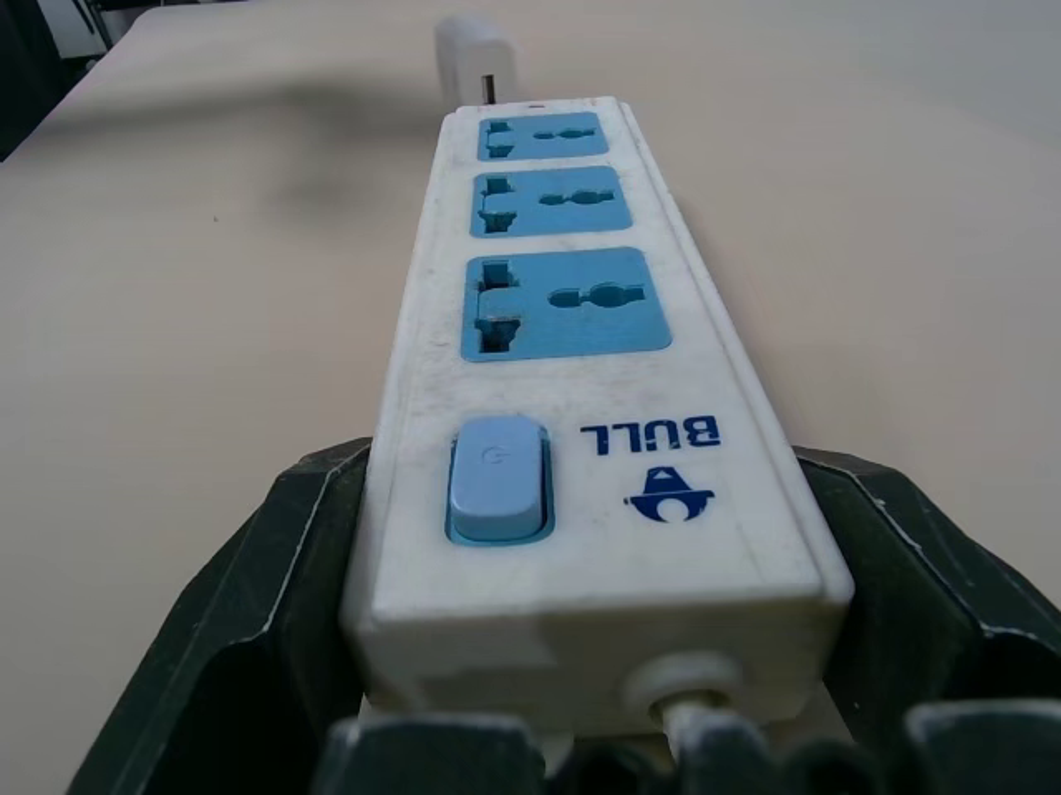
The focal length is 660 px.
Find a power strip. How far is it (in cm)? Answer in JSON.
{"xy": [594, 542], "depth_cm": 7.0}
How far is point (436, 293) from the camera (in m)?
0.112
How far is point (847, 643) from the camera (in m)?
0.070
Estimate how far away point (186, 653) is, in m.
0.057
